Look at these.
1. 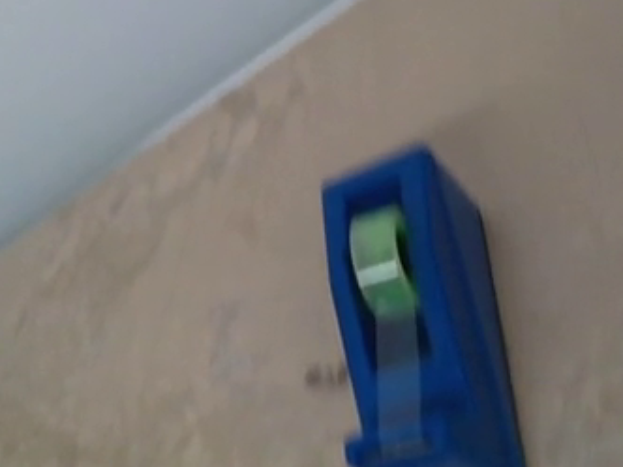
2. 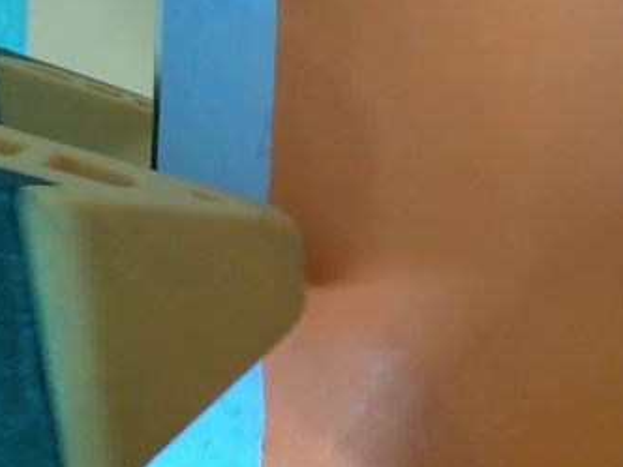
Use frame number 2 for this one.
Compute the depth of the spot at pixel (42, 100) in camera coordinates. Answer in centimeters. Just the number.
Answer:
16.0
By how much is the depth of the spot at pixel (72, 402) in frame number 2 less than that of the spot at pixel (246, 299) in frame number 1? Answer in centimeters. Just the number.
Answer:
37.9
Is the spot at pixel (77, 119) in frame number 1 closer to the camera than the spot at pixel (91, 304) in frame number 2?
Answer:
Nope.
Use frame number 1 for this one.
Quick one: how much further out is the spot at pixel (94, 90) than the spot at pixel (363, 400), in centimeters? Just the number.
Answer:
30.0
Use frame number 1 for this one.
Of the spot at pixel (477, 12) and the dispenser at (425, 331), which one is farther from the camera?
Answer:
spot at pixel (477, 12)
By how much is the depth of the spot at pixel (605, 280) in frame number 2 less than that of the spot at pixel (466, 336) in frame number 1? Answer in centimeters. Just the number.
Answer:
23.3
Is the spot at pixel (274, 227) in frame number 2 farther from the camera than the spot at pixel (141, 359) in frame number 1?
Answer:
Nope.
